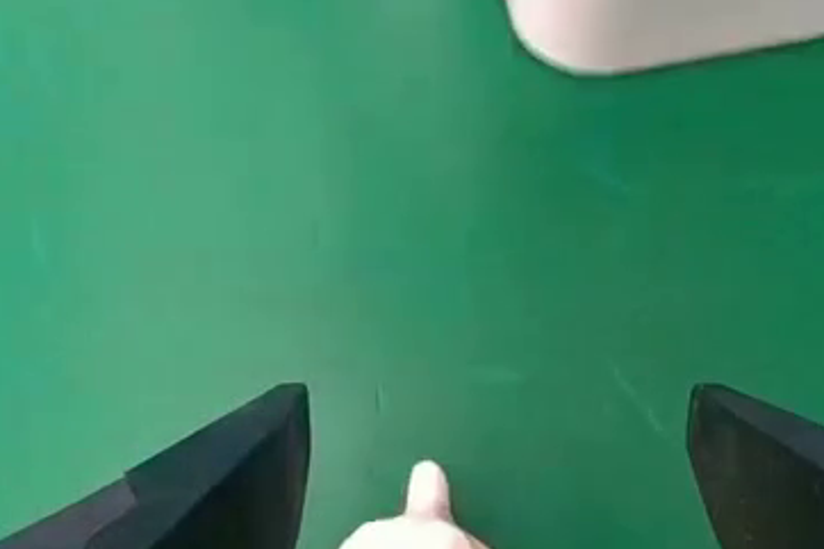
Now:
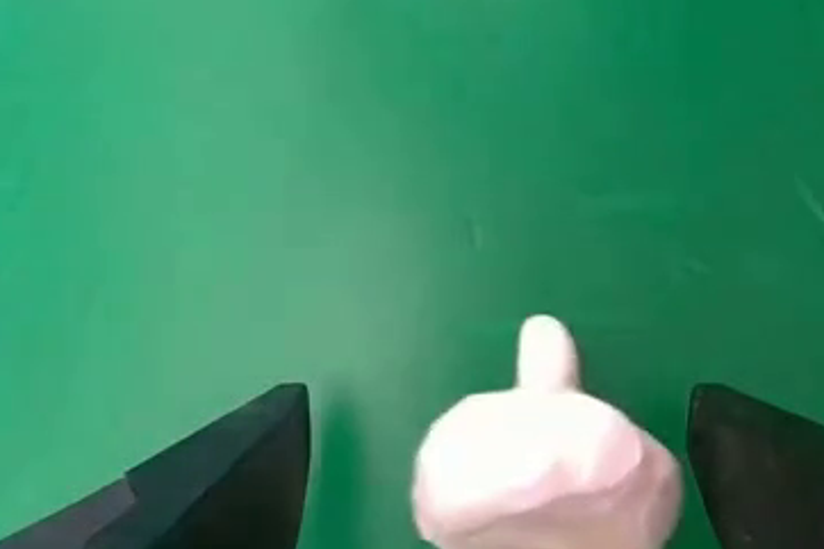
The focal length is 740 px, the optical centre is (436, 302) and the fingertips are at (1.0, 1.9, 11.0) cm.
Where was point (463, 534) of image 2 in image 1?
out of view
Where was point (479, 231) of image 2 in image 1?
[382, 398]
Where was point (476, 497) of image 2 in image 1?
out of view
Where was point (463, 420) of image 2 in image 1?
[361, 538]
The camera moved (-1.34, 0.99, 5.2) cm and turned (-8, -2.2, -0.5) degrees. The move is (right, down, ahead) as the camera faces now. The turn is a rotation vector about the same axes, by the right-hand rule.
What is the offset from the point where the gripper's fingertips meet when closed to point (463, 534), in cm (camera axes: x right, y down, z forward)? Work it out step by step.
In image 1: out of view, so can't triangulate
Depth ≈ 9.5 cm
Right of the camera = (x - centre x) * depth / focal length = (463 - 436) * 9.5 / 740 = 0.3 cm
Down from the camera = (y - centre y) * depth / focal length = (534 - 302) * 9.5 / 740 = 3.0 cm
From the fingertips = (right, down, depth) - fingertips = (0.3, 3.0, 9.5) - (1.0, 1.9, 11.0) = (-0.7, 1.1, -1.5) cm
Is that point where the fingertips would close? yes
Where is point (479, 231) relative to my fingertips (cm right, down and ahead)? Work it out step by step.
In image 1: (382, 398)
Lens distortion: small
Without the rotation = (382, 398) rotated by (8, 2.2, 0.5) degrees = (410, 294)
Shift in x = 410 - 479 = -69 px
Pixels from centre = 410 - 436 = -26 px
Depth = (focal length * move right - pixels from centre * move ahead) / shift = (740 * (-1.34) - (-26) * 5.2) / (-69) = (-991.6 - (-135.2)) / (-69) = -856.4 / (-69) = 12.4 cm
Right of the camera = (x - centre x) * depth / focal length = (479 - 436) * 12.4 / 740 = 0.7 cm
Down from the camera = (y - centre y) * depth / focal length = (231 - 302) * 12.4 / 740 = -1.2 cm
From the fingertips = (right, down, depth) - fingertips = (0.7, -1.2, 12.4) - (1.0, 1.9, 11.0) = (-0.3, -3.1, 1.4) cm
Is that point where the fingertips would close? no
